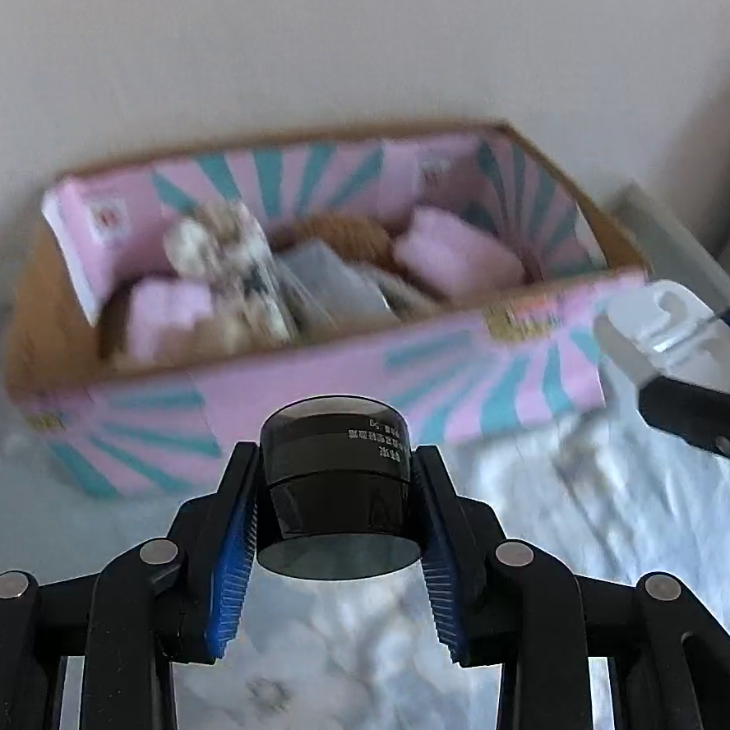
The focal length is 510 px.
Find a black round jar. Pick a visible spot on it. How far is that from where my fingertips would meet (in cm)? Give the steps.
Where the fingertips would meet: pixel (332, 485), depth: about 13.1 cm
Black round jar: pixel (335, 484), depth: about 9.8 cm
Forward = object depth - fingertip depth = 9.8 - 13.1 = -3.3 cm
Right of the fingertips: about 0.1 cm
Down from the fingertips: about -0.9 cm
Distance = sqrt(forward^2 + right^2 + down^2) = sqrt((-3.3)^2 + 0.1^2 + (-0.9)^2) = 3.4 cm
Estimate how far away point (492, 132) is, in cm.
32.8
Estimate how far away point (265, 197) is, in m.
0.34
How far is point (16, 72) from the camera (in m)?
0.24
